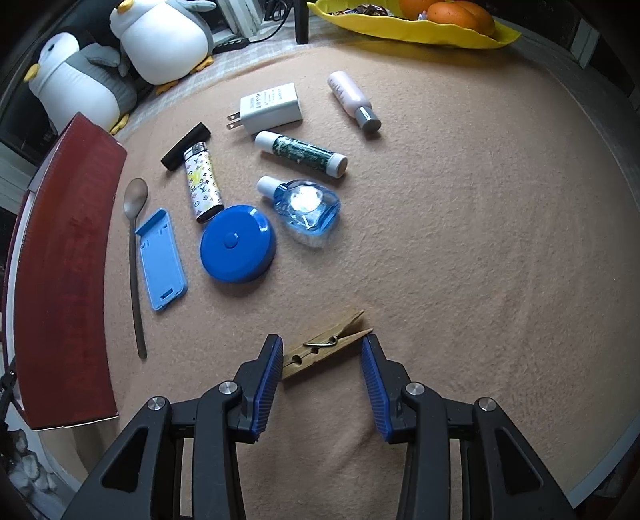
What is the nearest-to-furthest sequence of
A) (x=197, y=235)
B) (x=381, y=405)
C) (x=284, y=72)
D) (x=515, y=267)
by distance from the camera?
(x=381, y=405) → (x=515, y=267) → (x=197, y=235) → (x=284, y=72)

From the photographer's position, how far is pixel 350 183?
15.2 centimetres

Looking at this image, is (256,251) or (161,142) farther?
(161,142)

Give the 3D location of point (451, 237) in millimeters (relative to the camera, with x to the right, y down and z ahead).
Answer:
(79, -25, 135)

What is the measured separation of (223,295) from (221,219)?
1.93 inches

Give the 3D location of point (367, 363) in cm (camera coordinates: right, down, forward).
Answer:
(2.1, 3.9, 10.7)

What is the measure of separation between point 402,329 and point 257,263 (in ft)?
0.292

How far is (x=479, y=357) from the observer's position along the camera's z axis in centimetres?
11.7

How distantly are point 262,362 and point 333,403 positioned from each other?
57mm

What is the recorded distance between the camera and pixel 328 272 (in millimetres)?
142

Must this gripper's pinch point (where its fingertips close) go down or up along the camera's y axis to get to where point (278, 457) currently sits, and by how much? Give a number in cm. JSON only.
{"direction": "down", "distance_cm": 7.5}

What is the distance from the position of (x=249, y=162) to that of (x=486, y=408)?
0.205 meters

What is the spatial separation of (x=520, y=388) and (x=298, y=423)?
0.142 meters

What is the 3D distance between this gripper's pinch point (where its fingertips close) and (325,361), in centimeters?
1.0

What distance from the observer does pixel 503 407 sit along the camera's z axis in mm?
107

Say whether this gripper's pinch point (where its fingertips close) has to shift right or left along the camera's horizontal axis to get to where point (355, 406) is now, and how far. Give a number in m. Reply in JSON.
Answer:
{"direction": "right", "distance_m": 0.018}

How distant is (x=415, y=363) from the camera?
0.124 m

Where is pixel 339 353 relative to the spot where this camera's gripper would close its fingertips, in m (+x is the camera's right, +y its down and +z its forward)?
(0.009, 0.005, 0.002)

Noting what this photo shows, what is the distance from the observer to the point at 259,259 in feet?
0.451

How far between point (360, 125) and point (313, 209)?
7.9 centimetres

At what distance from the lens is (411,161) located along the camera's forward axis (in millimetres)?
149

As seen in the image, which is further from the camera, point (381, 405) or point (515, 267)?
point (515, 267)

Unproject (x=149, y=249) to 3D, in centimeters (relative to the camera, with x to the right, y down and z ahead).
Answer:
(-14.0, -2.3, 16.5)

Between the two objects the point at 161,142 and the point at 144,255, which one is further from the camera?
the point at 161,142

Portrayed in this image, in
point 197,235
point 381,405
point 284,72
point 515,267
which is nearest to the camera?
point 381,405

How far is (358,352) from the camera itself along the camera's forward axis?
13.0 cm

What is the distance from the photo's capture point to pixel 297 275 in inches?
5.70
